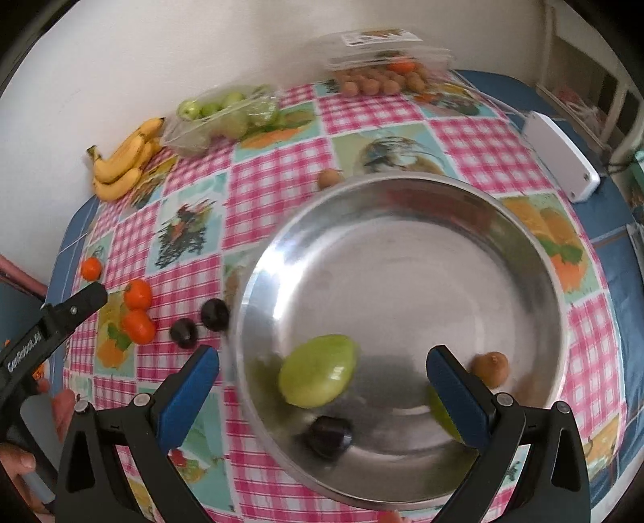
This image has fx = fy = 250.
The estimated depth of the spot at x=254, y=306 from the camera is 17.0 centimeters.
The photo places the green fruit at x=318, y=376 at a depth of 13.5 centimeters.
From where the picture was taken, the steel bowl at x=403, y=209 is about 18.9 centimeters away.
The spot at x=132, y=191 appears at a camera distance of 35.3 centimeters.
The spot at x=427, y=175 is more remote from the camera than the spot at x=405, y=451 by 3.9 centimeters.
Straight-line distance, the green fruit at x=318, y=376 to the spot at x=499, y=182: 24.4 centimeters.
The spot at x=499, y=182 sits 18.9 centimeters from the camera.
